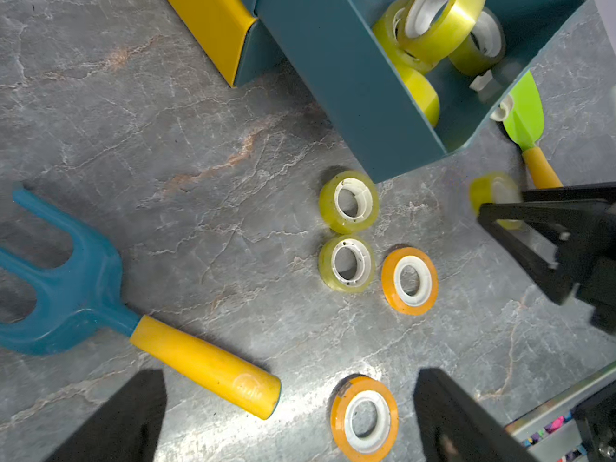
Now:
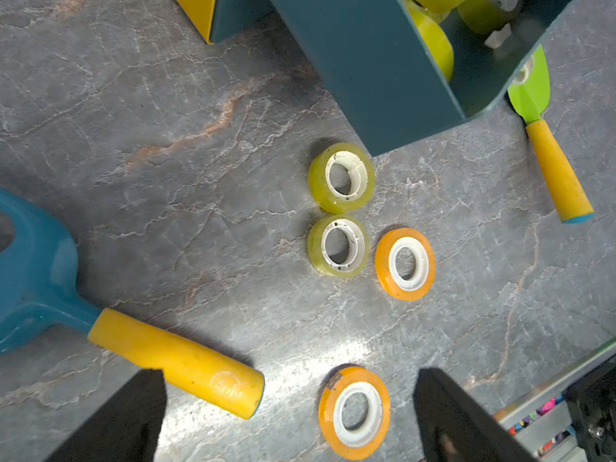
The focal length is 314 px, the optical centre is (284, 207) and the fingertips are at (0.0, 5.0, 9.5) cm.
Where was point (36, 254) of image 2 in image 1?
[88, 267]
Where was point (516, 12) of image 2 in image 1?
[499, 57]
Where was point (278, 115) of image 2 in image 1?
[292, 147]
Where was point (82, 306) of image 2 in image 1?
[125, 313]
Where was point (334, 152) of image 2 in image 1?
[342, 179]
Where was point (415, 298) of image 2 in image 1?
[419, 313]
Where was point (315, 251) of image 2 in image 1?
[326, 268]
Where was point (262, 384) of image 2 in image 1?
[279, 387]
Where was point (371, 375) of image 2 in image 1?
[379, 385]
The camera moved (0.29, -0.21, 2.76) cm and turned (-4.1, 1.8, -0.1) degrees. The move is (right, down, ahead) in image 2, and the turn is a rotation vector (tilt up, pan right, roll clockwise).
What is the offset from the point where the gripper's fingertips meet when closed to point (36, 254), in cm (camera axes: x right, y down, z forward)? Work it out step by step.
In image 1: (88, 267)
Lens distortion: small
With the camera's turn undone = (88, 267) rotated by (4.1, -1.8, 0.1) degrees = (76, 245)
Parallax in x = 76 - 36 = 40 px
Pixels from centre = 76 - 284 = -208 px
Depth = (focal length * move right - pixels from centre * move ahead) / parallax = (314 * 0.29 - (-208) * 2.76) / 40 = (91.06 - (-574.08)) / 40 = 665.14 / 40 = 16.6 cm
Right of the camera: about -13.2 cm
Down from the camera: about 2.3 cm
From the fingertips = (right, down, depth) - fingertips = (-13.2, 2.3, 16.6) - (0.0, 5.0, 9.5) = (-13.2, -2.7, 7.1) cm
If I closed now, would that point be between the fingertips? no
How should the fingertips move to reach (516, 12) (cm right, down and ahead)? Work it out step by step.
In image 1: (499, 57)
Lens distortion: small
With the camera's turn undone = (499, 57) rotated by (4.1, -1.8, 0.1) degrees = (493, 32)
Parallax in x = 493 - 516 = -23 px
Pixels from centre = 493 - 284 = 209 px
Depth = (focal length * move right - pixels from centre * move ahead) / parallax = (314 * 0.29 - 209 * 2.76) / (-23) = (91.06 - 576.84) / (-23) = -485.78 / (-23) = 21.1 cm
Right of the camera: about 15.7 cm
Down from the camera: about -12.3 cm
From the fingertips = (right, down, depth) - fingertips = (15.7, -12.3, 21.1) - (0.0, 5.0, 9.5) = (15.7, -17.3, 11.6) cm
If I closed now, would that point be between the fingertips? no
